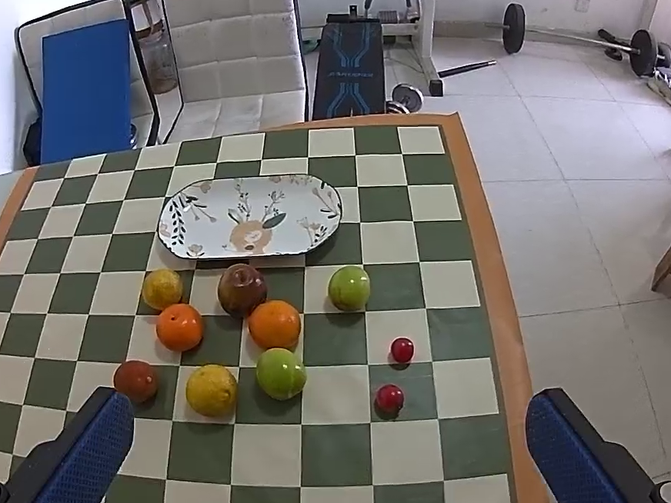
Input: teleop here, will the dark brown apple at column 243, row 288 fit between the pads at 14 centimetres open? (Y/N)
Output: Y
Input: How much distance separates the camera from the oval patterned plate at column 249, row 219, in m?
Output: It's roughly 0.718 metres from the lens.
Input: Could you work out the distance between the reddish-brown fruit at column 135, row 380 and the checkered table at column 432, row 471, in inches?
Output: That's roughly 14.4 inches.
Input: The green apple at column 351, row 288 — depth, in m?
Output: 0.595 metres.
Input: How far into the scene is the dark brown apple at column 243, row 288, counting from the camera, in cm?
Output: 59.1 centimetres or so.
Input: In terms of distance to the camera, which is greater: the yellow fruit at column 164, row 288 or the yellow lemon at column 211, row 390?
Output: The more distant is the yellow fruit.
